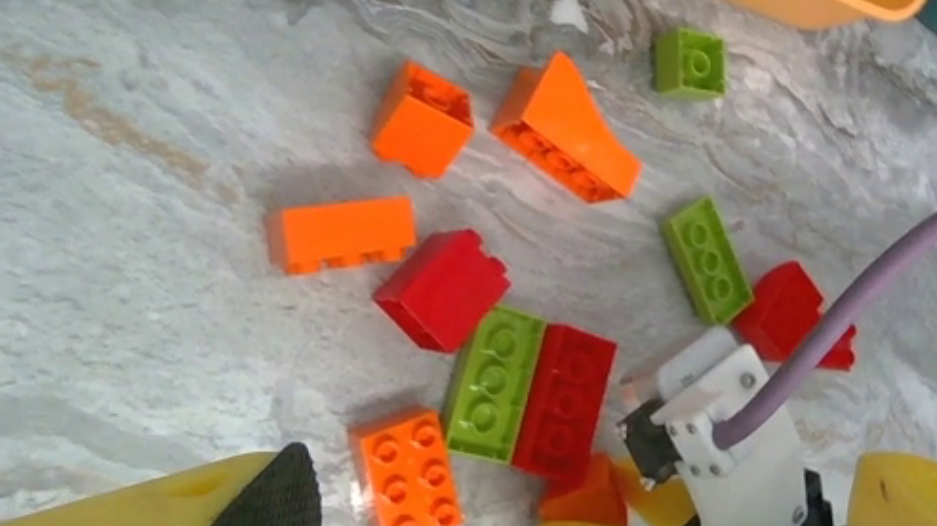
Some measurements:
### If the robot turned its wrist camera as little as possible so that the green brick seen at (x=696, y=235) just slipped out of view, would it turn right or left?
Left

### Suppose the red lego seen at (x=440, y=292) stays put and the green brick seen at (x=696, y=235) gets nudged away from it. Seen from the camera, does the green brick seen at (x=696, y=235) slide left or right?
Right

